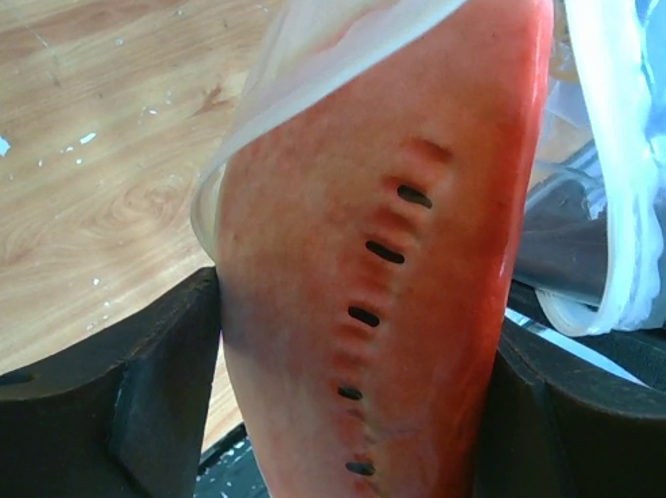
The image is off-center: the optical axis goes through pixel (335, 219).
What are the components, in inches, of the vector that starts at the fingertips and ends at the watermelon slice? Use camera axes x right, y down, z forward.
[0.3, -0.8, -2.3]

